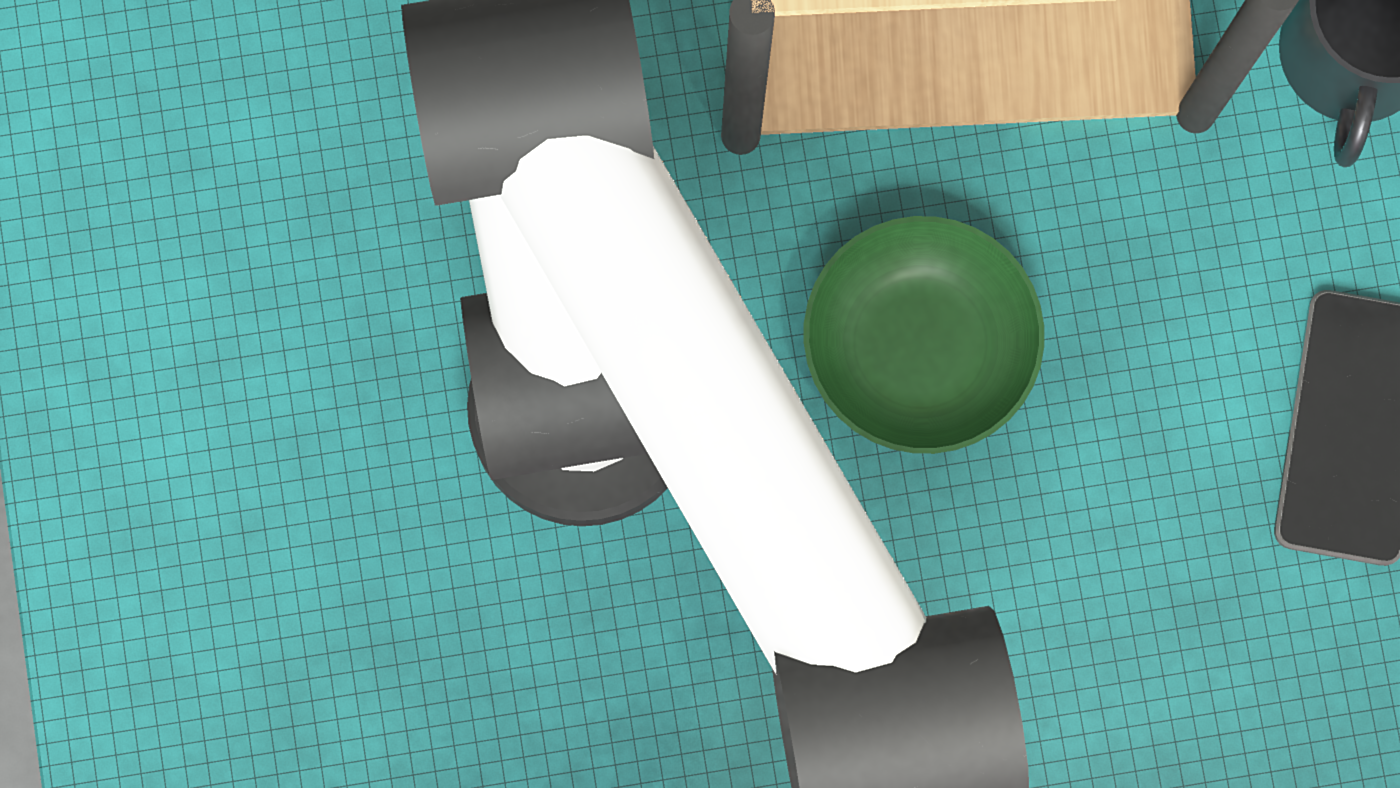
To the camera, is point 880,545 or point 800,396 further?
point 800,396

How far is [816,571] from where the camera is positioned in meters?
1.448

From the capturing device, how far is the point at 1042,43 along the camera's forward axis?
180.1 centimetres

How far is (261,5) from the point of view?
1808mm

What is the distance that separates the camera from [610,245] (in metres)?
1.451

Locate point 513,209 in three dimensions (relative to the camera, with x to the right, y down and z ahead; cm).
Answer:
(-8.4, -8.3, 147.7)

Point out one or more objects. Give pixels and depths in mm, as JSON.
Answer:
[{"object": "bowl", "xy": [924, 334], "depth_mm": 1779}]

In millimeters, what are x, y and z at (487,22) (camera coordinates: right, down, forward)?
(-94, -164, 1453)

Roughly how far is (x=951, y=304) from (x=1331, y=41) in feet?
0.842

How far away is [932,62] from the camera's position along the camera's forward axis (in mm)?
1799

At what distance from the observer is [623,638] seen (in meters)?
1.757

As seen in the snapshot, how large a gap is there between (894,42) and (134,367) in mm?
449

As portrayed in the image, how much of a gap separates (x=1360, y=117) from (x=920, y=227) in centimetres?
23.8

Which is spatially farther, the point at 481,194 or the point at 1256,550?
the point at 1256,550

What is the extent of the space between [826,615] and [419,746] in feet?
1.226

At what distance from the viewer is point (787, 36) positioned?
1800 mm

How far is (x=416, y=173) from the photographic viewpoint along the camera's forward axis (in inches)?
70.66
